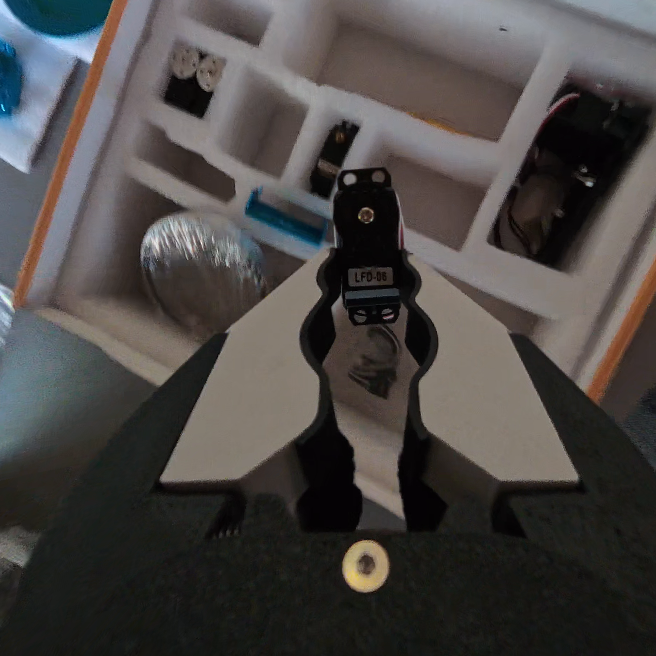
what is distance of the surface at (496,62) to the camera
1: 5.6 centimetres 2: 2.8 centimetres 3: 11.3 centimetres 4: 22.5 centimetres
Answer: 4: 22.5 centimetres
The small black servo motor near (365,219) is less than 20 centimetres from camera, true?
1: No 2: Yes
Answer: 2: Yes
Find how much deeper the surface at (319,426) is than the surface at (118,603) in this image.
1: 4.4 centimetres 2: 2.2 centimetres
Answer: 2: 2.2 centimetres
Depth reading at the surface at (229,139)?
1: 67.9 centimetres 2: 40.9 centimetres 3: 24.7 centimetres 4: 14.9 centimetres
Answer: 3: 24.7 centimetres
